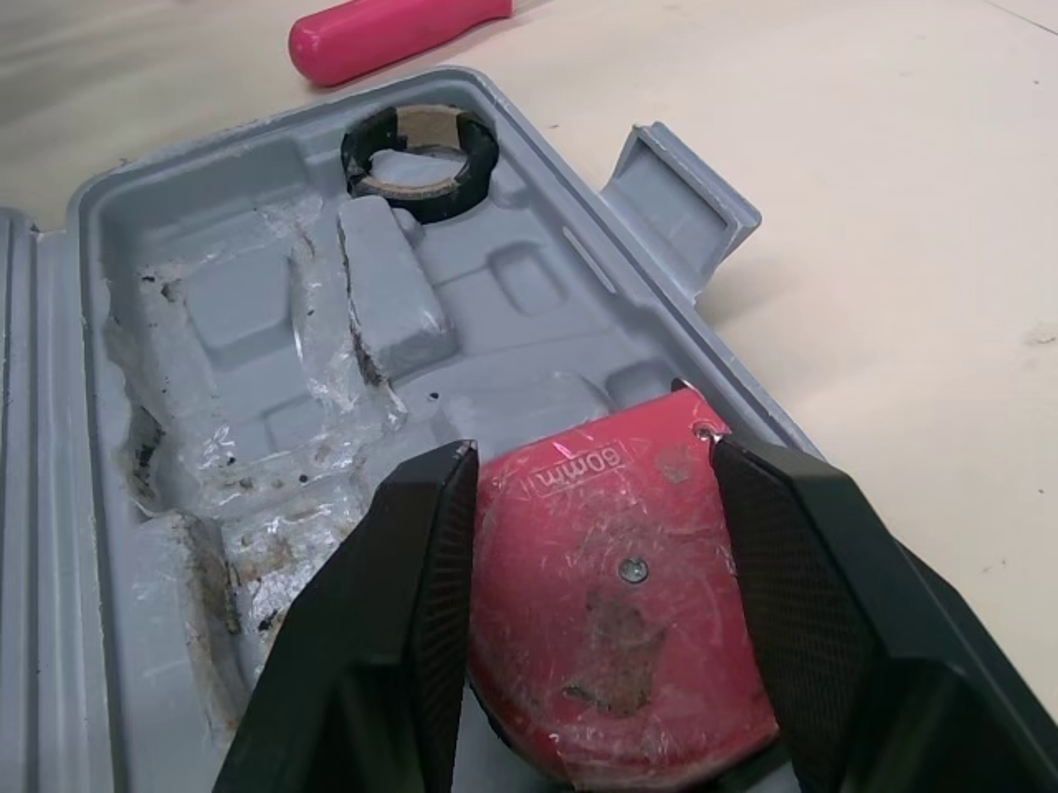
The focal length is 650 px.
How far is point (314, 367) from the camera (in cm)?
15.6
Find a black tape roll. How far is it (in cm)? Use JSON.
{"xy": [414, 128], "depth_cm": 19.8}
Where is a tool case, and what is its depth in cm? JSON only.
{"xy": [237, 339], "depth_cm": 16.2}
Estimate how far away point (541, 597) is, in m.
0.097
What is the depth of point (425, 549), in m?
0.077
